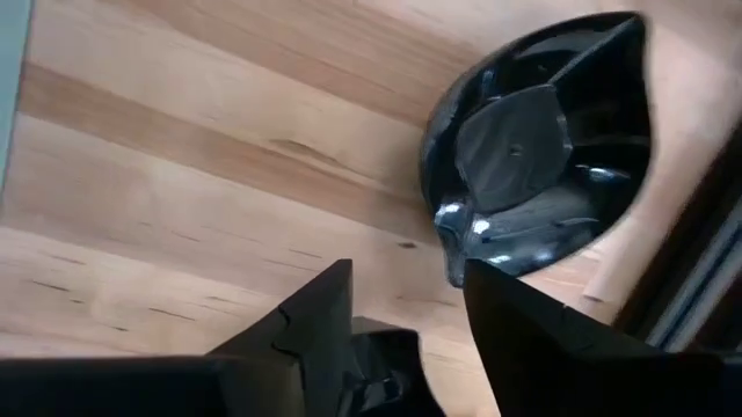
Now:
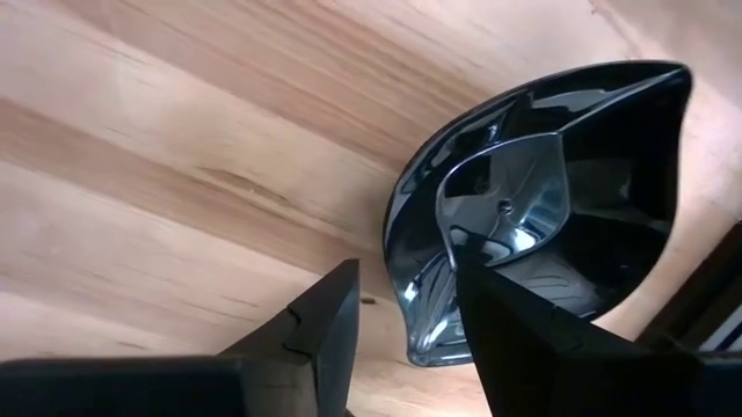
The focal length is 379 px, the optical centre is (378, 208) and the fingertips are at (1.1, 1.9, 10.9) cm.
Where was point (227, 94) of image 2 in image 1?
[291, 80]
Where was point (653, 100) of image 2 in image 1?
[623, 50]
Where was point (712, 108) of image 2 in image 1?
[674, 49]
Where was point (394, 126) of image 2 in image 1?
[420, 94]
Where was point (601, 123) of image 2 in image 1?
[585, 71]
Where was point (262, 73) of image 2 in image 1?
[315, 61]
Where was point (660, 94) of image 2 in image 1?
[625, 41]
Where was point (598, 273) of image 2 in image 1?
[600, 189]
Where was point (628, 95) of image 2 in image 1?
[601, 45]
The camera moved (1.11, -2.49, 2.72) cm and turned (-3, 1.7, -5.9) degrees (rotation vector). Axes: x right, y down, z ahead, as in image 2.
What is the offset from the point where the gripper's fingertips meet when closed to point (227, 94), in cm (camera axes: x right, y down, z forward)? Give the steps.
Same point in image 1: (291, 80)
Lens distortion: small
With the camera's turn undone = (291, 80) rotated by (3, -1.7, 5.9) degrees = (292, 47)
Parallax in x = 292 - 227 = 65 px
Pixels from centre = 292 - 378 = -86 px
Depth = (focal length × move right - pixels from centre × move ahead) / parallax = (379 × 1.11 - (-86) × 2.72) / 65 = (420.69 - (-233.92)) / 65 = 654.61 / 65 = 10.1 cm
Right of the camera = (x - centre x) × depth / focal length = (227 - 378) × 10.1 / 379 = -4.0 cm
Down from the camera = (y - centre y) × depth / focal length = (94 - 208) × 10.1 / 379 = -3.0 cm
Offset = (right, down, depth) - fingertips = (-4.0, -3.0, 10.1) - (1.1, 1.9, 10.9) = (-5.1, -4.9, -0.8) cm
Would the fingertips close on that exact spot? no
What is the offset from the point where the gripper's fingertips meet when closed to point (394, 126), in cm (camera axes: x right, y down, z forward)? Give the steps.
Same point in image 1: (420, 94)
Lens distortion: small
With the camera's turn undone = (420, 94) rotated by (3, -1.7, 5.9) degrees = (422, 77)
Parallax in y = 77 - 126 = -49 px
Pixels from centre = 77 - 208 = -131 px
Depth = (focal length × move down - pixels from centre × move ahead) / parallax = (379 × (-2.49) - (-131) × 2.72) / (-49) = (-943.71 - (-356.32)) / (-49) = -587.39 / (-49) = 12.0 cm
Right of the camera = (x - centre x) × depth / focal length = (394 - 378) × 12.0 / 379 = 0.5 cm
Down from the camera = (y - centre y) × depth / focal length = (126 - 208) × 12.0 / 379 = -2.6 cm
Offset = (right, down, depth) - fingertips = (0.5, -2.6, 12.0) - (1.1, 1.9, 10.9) = (-0.6, -4.5, 1.1) cm
Would the fingertips close on that exact spot? no
